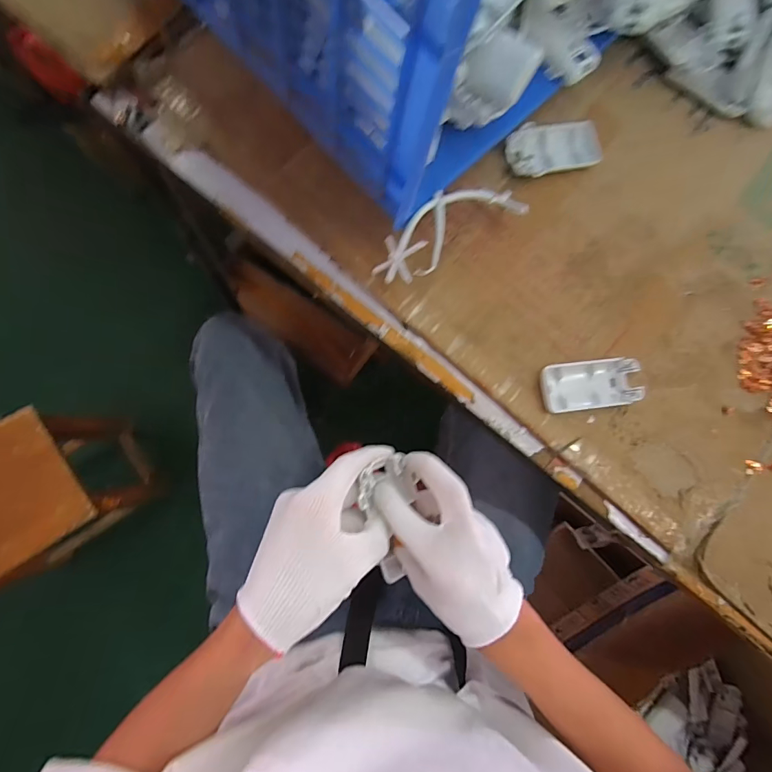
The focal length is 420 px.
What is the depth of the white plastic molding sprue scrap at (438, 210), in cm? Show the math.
Opposite edges: (371, 275), (507, 191)
Actual size ≈ 14.9 cm
Apparent size = sqrt((507 - 371)^2 + (275 - 191)^2) = 160 px
Distance = focal length * actual size / apparent size = 420 * 14.9 / 160 = 39.1 cm
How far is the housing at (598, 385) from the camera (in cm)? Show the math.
Opposite edges: (542, 398), (644, 387)
Actual size ≈ 10.1 cm
Apparent size = sqrt((644 - 542)^2 + (398 - 387)^2) = 103 px
Distance = focal length * actual size / apparent size = 420 * 10.1 / 103 = 41.2 cm
